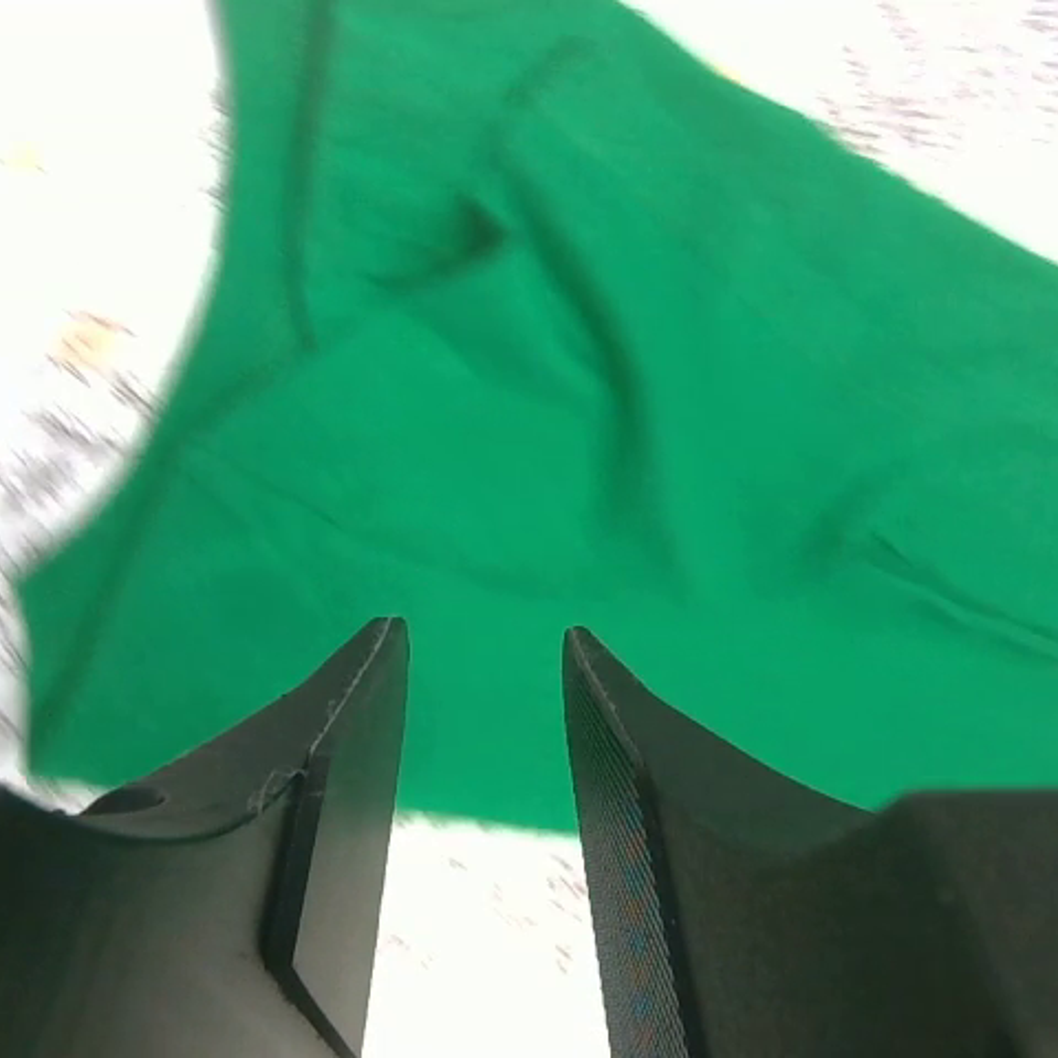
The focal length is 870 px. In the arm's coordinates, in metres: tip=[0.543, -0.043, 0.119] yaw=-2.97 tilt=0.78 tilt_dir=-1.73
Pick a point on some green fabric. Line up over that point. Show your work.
Green fabric: pixel (574, 342)
Spot straight below the gripper: (372, 548)
Gap right in the image: about 0.058 m
Gap up in the image: about 0.058 m
Image right, in the arm's axes = (cos(yaw), sin(yaw)) = (cos(-2.97), sin(-2.97)) = (-0.985, -0.171)
Image up, in the arm's axes = (-sin(yaw), cos(yaw)) = (0.171, -0.985)
Move = gap right * image right + gap up * image up = 0.058 * (-0.985, -0.171) + 0.058 * (0.171, -0.985) = (-0.047, -0.067) m
Target = tip + move = (0.543, -0.043) + (-0.047, -0.067) = (0.496, -0.110) m
Length of the move = sqrt((-0.047)^2 + (-0.067)^2) = 0.082 m
Lined up before moving (within 0.02 m)? 0.082 >= 0.02, so no
